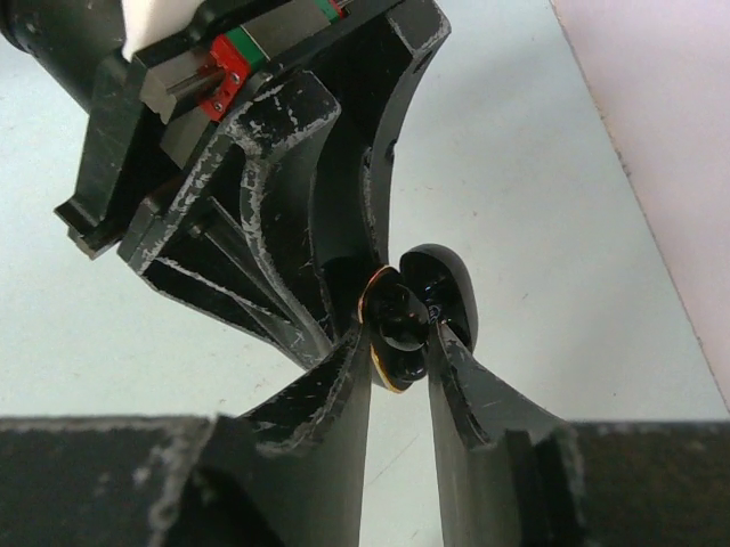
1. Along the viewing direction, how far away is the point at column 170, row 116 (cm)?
8.9cm
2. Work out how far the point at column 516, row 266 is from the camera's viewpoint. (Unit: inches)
20.2in
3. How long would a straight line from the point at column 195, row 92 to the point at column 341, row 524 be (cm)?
7.9cm
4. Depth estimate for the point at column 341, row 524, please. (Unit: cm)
8.2cm
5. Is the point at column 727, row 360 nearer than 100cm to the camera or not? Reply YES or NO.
YES
